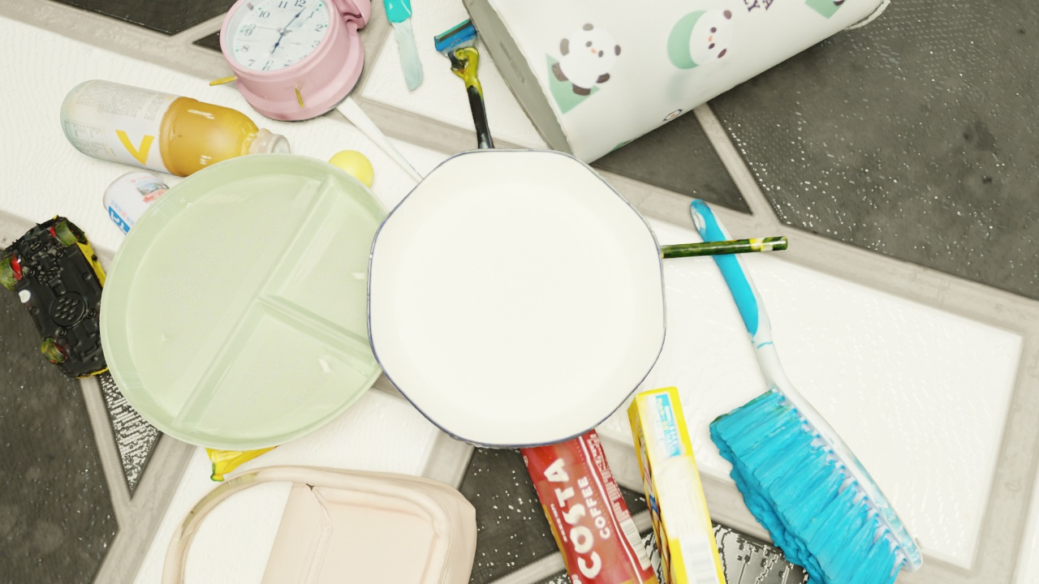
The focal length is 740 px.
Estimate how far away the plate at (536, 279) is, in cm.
51.6
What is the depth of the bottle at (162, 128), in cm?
63.6
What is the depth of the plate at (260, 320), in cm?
55.6
